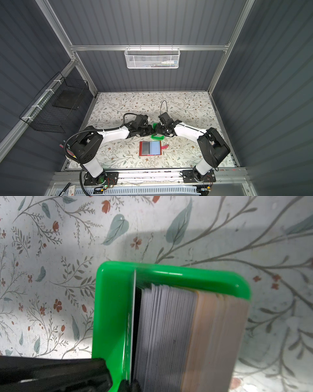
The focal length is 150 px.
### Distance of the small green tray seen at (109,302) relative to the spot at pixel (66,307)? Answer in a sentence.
It's about 96 mm.

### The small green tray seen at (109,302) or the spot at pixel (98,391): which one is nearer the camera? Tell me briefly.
The spot at pixel (98,391), by the look of it.

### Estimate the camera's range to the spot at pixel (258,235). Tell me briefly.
Somewhere near 113 mm.

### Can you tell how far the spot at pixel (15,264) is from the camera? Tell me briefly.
Close to 203 mm.

